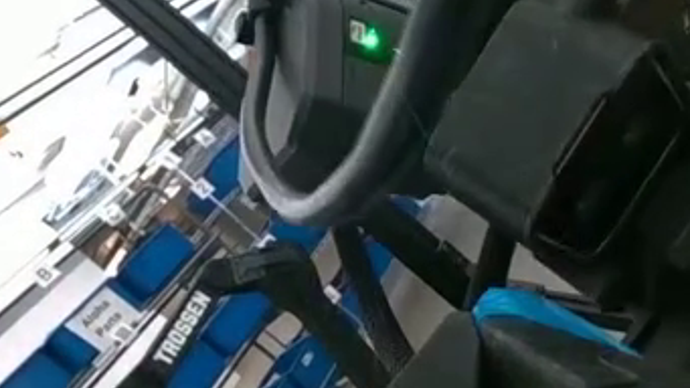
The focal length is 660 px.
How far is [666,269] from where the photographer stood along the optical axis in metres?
0.146

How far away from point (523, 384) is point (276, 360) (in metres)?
3.678

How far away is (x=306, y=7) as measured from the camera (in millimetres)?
191

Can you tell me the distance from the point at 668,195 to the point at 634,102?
0.030 meters

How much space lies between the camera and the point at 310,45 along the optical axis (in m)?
0.184

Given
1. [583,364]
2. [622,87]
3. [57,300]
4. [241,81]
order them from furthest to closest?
[57,300], [241,81], [622,87], [583,364]

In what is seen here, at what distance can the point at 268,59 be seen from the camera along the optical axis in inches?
8.32

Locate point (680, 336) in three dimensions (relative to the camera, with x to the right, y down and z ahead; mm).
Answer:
(79, 34, 145)

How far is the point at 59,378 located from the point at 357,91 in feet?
10.429

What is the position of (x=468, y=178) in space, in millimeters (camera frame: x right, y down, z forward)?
(28, -3, 143)

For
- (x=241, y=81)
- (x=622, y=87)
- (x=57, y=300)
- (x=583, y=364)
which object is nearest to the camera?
(x=583, y=364)

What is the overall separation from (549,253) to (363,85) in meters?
0.071

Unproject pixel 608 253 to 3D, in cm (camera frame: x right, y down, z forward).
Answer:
(6.5, 1.5, 15.5)

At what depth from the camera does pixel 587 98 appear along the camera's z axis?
0.129 m

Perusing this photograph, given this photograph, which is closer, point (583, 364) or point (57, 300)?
point (583, 364)

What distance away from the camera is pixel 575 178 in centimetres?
13.6

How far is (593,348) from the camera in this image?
7.7 centimetres

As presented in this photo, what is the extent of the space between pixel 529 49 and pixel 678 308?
0.072 meters

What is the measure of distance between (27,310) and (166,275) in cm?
70.3

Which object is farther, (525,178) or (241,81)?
(241,81)

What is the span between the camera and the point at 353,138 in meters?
0.188

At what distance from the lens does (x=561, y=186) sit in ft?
0.439
